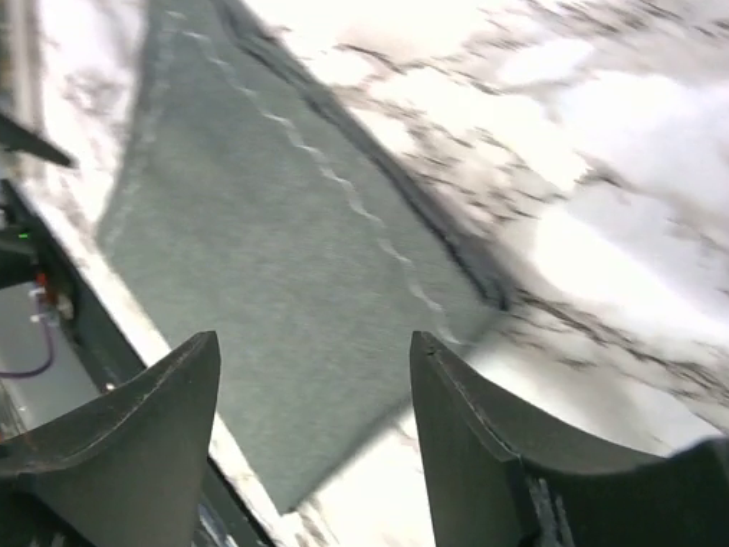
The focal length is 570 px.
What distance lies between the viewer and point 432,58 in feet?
0.66

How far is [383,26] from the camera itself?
0.21 metres

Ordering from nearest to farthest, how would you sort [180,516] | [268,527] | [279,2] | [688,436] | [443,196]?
[180,516] < [688,436] < [443,196] < [279,2] < [268,527]

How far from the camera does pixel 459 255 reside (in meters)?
0.22

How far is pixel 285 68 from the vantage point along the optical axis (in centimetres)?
25.4

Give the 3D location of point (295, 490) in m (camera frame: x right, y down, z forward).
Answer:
(-0.042, 0.131, 0.340)

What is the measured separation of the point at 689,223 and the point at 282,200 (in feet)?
0.59

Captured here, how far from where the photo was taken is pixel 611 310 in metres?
0.18

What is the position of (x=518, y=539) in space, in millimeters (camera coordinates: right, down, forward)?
(17, 29, 63)

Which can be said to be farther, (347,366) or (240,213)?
(240,213)

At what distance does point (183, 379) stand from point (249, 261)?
0.21 m

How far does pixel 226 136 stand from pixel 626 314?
0.21 metres

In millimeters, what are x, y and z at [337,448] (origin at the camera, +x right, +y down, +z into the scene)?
(-15, 94, 304)

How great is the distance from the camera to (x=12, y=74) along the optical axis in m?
0.49

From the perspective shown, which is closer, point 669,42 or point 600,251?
point 669,42

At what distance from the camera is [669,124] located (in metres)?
0.16

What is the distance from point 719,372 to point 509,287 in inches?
2.69

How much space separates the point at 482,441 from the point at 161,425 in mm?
56

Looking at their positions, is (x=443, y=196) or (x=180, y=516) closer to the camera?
(x=180, y=516)

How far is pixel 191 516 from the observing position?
11.9 centimetres

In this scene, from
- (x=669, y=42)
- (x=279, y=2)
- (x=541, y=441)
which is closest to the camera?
(x=541, y=441)

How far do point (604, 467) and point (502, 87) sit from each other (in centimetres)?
14.9

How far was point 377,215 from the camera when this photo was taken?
0.793 ft
